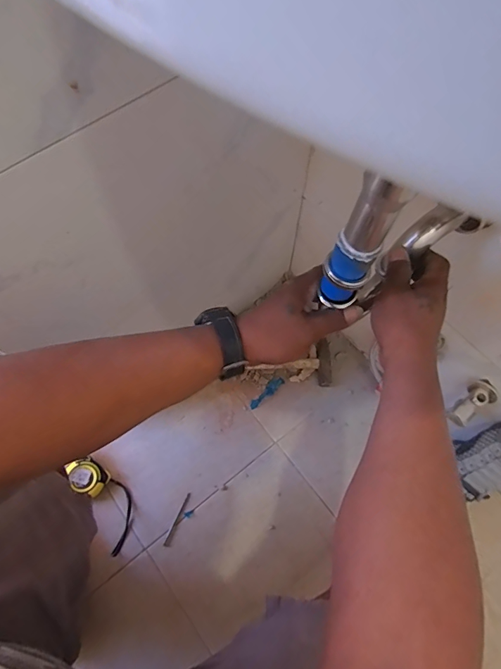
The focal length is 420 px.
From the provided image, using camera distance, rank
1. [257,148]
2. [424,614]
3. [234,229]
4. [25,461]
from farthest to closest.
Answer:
[234,229], [257,148], [25,461], [424,614]

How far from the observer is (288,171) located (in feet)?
1.957

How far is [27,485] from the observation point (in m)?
0.415

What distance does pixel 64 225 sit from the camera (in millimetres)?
397

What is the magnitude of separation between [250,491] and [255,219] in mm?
490

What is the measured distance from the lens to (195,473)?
2.591ft

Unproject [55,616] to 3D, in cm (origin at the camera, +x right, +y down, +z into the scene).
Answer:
(-20.2, 29.2, 43.5)

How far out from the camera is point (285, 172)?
0.593m

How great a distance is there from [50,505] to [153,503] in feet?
1.198

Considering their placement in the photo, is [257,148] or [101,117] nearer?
[101,117]

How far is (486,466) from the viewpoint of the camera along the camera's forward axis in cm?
63.0

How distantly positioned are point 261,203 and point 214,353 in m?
0.321

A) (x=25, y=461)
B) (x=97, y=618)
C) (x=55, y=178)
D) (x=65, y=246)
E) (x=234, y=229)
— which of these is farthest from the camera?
(x=97, y=618)

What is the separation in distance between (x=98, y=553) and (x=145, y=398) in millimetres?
538

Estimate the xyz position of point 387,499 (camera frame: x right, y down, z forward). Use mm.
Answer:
(98, 118, 300)

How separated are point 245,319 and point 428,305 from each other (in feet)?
0.553

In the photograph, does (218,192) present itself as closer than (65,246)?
No

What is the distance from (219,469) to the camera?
0.795 m

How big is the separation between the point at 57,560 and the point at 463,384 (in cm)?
59.9

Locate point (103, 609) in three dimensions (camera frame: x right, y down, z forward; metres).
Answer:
(-0.250, 0.466, 0.713)

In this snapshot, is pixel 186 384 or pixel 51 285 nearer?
pixel 186 384

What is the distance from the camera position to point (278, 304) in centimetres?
38.4

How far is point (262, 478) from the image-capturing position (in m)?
0.793
